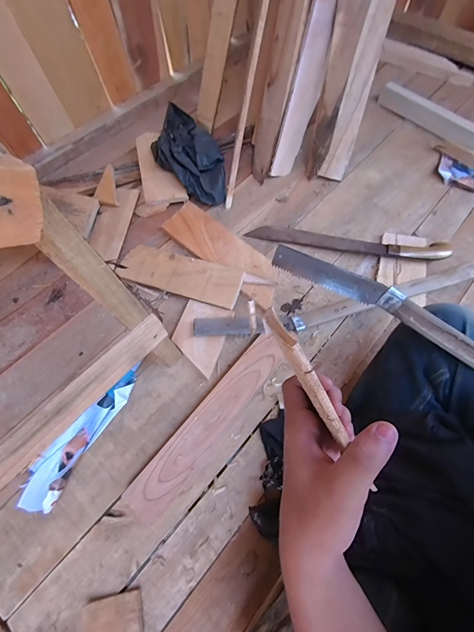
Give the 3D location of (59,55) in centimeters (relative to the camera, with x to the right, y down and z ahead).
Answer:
(-38.6, -56.8, 69.4)

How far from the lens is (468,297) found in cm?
66.1

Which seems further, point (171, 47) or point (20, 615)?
point (171, 47)

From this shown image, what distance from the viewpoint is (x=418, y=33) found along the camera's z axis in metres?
1.082

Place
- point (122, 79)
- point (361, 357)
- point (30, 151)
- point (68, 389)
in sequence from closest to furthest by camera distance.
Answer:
1. point (68, 389)
2. point (361, 357)
3. point (30, 151)
4. point (122, 79)

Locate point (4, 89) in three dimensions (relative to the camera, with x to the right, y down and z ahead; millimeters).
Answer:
(-473, -460, 648)

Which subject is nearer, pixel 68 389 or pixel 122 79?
pixel 68 389

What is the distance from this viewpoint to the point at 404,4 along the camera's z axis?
1.064 meters

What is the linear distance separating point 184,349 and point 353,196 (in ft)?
1.803

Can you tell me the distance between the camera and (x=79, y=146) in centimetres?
78.1

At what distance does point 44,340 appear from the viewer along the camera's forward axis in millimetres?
594

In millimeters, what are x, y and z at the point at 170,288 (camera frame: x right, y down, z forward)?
(-131, -55, 628)

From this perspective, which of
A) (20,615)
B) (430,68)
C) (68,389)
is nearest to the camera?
(68,389)

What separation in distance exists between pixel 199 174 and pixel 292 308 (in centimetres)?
35.9

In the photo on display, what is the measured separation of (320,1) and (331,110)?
0.183 m

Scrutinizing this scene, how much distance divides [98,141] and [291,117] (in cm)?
48.4

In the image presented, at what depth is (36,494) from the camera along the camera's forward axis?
47.2 cm

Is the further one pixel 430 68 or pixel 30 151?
pixel 430 68

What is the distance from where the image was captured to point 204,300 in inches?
24.25

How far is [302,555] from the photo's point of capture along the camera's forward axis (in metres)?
0.205

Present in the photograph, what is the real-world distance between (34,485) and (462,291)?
0.857 meters

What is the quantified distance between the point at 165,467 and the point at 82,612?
0.199 metres

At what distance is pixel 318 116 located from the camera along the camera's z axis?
72.0cm
